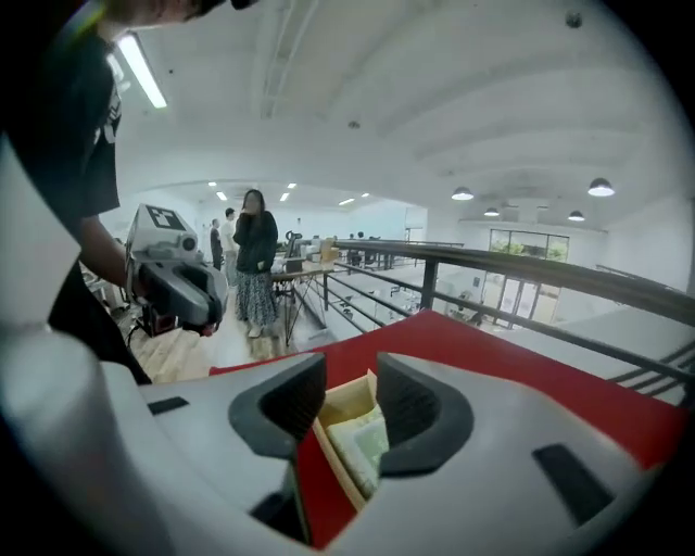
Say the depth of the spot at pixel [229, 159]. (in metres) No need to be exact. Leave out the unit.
2.5

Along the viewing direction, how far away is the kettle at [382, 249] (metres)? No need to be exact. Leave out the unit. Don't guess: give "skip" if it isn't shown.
skip

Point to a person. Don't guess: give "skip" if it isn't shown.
[257, 256]

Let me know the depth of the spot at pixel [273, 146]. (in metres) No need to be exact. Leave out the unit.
2.7

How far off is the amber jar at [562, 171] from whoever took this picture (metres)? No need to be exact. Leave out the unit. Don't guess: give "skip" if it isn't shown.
skip

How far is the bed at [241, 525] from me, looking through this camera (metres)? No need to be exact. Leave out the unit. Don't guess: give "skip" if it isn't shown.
skip

